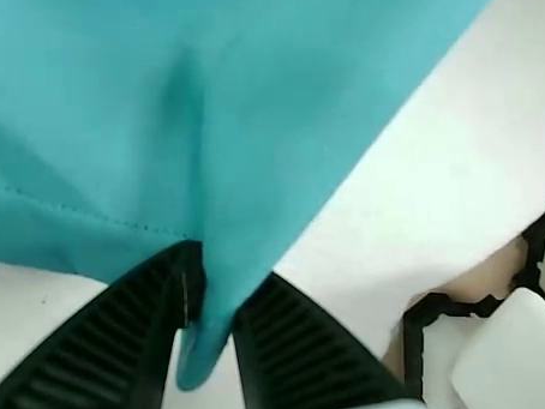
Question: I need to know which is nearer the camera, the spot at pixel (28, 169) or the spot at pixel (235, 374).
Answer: the spot at pixel (28, 169)

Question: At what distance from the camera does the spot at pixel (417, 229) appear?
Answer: approx. 18.8 cm

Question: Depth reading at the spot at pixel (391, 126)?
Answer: approx. 16.1 cm

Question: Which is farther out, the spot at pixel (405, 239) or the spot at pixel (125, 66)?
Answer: the spot at pixel (405, 239)

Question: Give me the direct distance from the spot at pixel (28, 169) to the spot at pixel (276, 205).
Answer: approx. 6.2 cm

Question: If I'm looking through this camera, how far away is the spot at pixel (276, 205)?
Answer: approx. 12.5 cm

